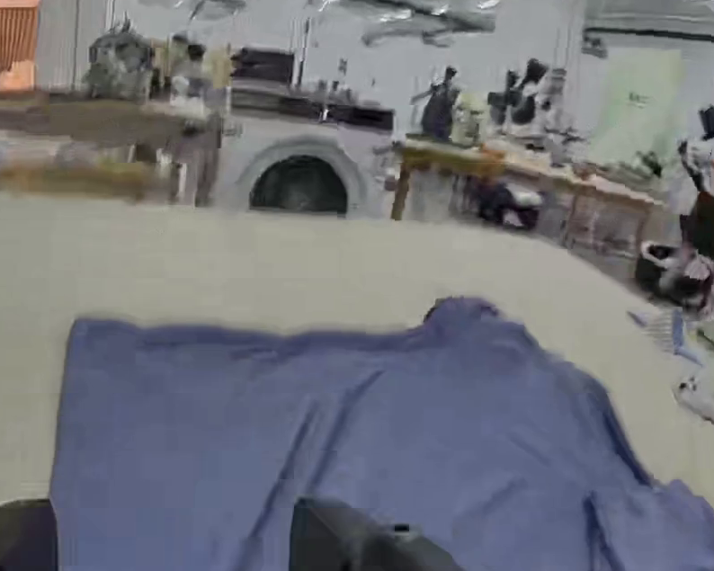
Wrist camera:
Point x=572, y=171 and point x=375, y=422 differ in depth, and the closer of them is point x=375, y=422.
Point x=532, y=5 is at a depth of 6.25 m.
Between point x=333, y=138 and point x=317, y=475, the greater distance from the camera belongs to point x=333, y=138.
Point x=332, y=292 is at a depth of 0.81 m.
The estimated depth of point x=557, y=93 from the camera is 6.69 m.
